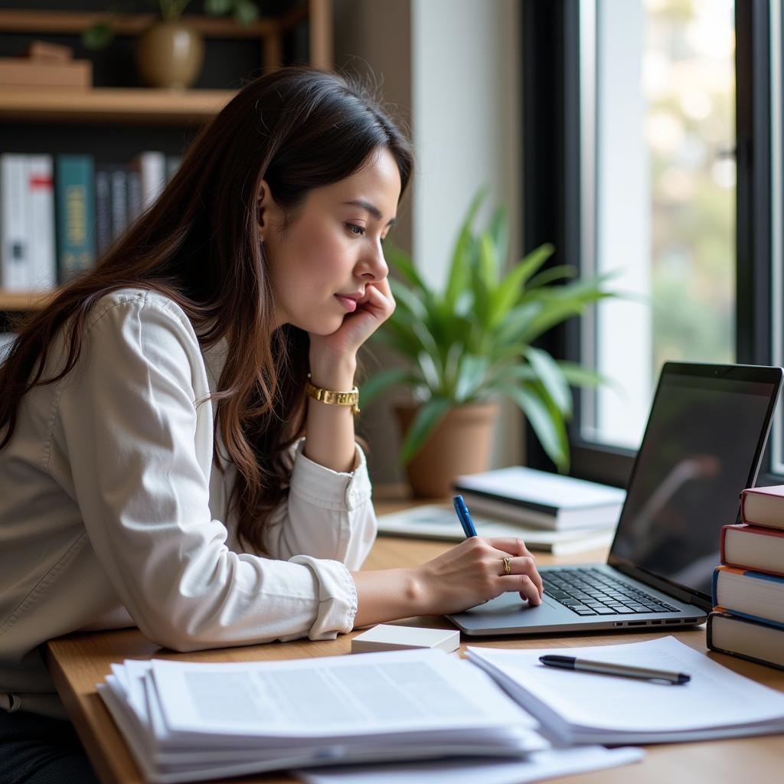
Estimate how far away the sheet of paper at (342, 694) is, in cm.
73.7
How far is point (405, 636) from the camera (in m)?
0.95
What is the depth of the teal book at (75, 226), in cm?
230.3
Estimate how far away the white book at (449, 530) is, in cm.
157.3
